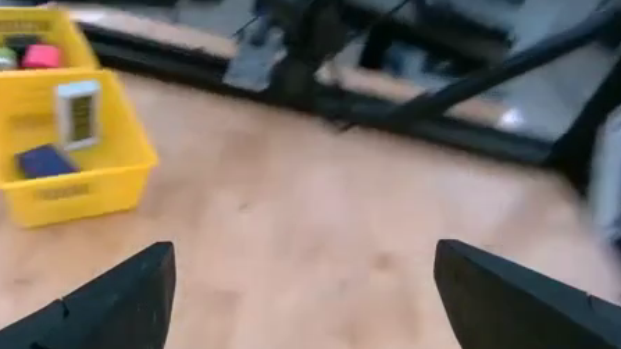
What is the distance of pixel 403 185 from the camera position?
0.499 meters

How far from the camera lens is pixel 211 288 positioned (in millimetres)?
327

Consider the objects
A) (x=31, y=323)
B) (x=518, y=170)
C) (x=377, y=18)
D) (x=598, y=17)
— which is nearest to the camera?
(x=31, y=323)

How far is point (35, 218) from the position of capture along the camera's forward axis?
12.24 inches

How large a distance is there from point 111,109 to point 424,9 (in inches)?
21.89

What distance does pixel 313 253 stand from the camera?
383 mm

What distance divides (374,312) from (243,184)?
0.547 ft

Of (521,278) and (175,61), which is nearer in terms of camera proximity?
(521,278)

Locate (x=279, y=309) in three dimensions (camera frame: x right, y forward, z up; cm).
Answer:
(-2.3, 33.0, -9.9)

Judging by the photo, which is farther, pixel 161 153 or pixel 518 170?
pixel 518 170

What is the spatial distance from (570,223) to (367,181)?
0.237 meters

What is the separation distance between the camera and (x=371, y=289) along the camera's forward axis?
1.216 ft

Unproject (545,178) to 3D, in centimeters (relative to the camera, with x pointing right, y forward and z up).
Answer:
(29.4, 60.0, -0.5)

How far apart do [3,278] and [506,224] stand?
464mm

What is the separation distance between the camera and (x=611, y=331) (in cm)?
6.7

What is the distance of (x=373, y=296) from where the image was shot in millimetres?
364

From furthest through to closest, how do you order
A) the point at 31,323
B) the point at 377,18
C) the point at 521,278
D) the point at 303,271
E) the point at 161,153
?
the point at 377,18
the point at 161,153
the point at 303,271
the point at 521,278
the point at 31,323

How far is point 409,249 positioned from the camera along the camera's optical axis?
0.422 m

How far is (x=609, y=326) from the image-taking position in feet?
0.223

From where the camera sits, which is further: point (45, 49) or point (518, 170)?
point (518, 170)

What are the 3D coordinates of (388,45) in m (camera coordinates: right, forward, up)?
(0.137, 0.829, 0.233)

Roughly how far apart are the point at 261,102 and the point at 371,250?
0.804 ft

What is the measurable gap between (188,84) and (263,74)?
95mm
